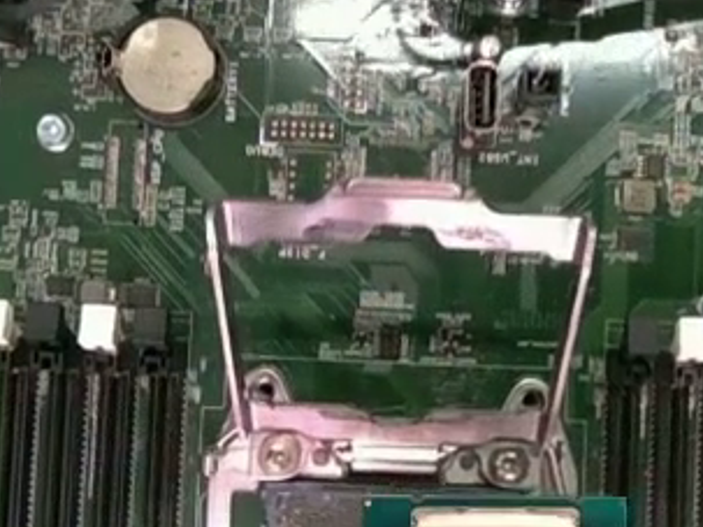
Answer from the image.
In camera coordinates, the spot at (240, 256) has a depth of 196 mm.
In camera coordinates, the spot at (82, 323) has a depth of 181 mm.
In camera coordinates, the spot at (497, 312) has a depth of 192 mm.
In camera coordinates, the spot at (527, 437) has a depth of 185 mm.
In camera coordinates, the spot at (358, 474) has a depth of 189 mm.
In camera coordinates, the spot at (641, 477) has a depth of 185 mm.
